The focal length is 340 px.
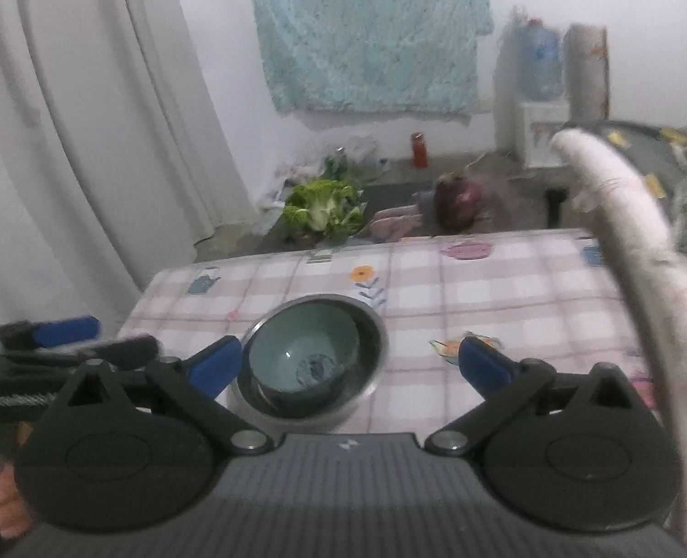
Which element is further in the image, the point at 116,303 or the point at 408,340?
the point at 116,303

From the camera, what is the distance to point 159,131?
4.586 ft

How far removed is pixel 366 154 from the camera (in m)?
1.732

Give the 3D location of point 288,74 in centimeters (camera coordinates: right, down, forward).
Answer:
(-33.5, -122.6, 176.9)

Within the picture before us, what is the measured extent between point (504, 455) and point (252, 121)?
2.016 metres

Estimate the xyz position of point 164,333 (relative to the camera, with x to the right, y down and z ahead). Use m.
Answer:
(-0.287, 0.091, 0.491)

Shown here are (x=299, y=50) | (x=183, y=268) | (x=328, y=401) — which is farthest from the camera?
(x=299, y=50)

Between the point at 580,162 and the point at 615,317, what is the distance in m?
0.328

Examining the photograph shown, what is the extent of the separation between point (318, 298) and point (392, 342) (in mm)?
99

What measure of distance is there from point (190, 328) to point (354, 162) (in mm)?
1494

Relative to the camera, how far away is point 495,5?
1.212 m

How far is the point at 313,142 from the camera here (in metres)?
2.038

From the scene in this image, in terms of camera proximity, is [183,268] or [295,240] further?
[295,240]

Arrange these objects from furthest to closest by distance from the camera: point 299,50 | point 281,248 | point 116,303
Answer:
point 299,50 → point 116,303 → point 281,248

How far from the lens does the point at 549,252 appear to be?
1.379ft

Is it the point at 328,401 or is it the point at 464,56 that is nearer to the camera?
the point at 328,401

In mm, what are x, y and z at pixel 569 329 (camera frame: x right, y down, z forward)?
(254, 61, 320)

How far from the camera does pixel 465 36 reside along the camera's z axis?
139.5cm

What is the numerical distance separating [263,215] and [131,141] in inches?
32.92

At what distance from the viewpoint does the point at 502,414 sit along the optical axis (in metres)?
0.063

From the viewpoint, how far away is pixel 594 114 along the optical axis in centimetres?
130.0

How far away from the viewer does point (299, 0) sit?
145.0 cm

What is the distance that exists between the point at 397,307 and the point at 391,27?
1.761 metres
